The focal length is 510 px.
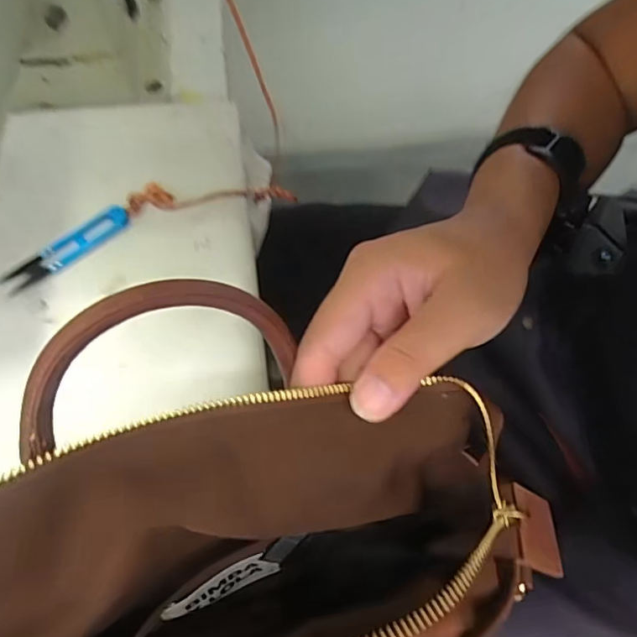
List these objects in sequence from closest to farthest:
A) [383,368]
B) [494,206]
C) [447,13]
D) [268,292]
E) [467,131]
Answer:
[383,368] < [494,206] < [268,292] < [467,131] < [447,13]

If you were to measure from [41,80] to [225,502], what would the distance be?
0.408m

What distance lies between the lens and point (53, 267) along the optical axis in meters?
0.394

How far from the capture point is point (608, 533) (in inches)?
14.21

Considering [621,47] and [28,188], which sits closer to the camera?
[621,47]

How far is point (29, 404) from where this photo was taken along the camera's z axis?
189 mm

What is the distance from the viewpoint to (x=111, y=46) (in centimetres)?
44.6

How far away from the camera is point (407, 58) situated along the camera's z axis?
919mm

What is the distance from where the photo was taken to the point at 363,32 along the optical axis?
2.952 ft

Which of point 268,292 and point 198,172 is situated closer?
point 198,172

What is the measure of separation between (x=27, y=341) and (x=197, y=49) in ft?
1.085

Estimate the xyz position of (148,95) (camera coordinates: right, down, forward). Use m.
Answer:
(-0.152, -0.199, 0.486)

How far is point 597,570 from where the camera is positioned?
36.6cm

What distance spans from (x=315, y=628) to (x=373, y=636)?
0.058 metres

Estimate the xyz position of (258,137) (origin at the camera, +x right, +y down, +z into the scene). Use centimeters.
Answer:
(-7.7, -23.5, 69.6)

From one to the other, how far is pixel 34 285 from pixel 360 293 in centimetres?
28.4

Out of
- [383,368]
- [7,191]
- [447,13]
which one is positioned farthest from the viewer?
[447,13]

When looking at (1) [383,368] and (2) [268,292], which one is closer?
(1) [383,368]

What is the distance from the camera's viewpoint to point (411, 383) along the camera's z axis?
0.209 meters

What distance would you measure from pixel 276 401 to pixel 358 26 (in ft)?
2.867

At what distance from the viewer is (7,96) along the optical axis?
44.2cm

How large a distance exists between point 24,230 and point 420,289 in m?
0.344

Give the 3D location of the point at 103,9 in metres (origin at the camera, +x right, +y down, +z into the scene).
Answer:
(-0.168, -0.242, 0.434)
